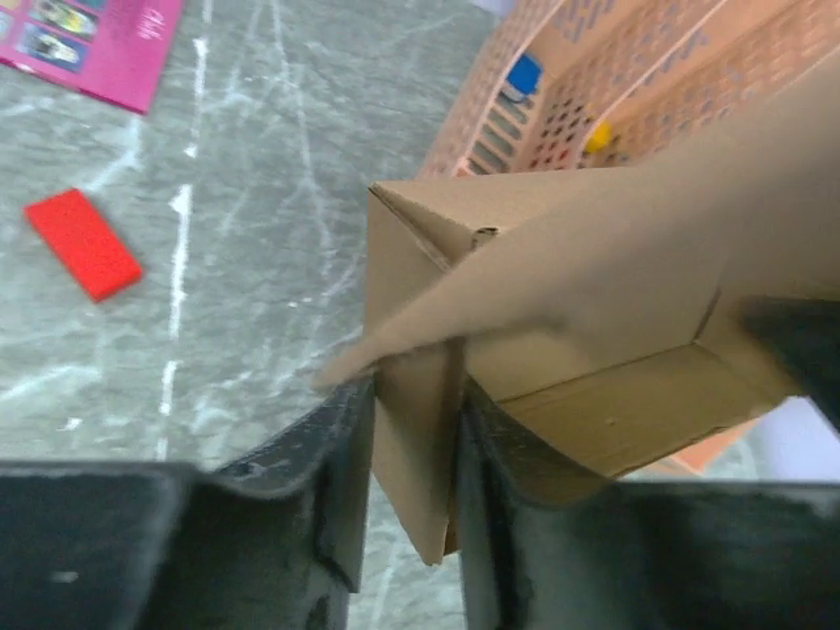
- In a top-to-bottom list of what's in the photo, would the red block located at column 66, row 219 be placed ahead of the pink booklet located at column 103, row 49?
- no
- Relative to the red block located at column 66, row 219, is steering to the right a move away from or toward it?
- away from
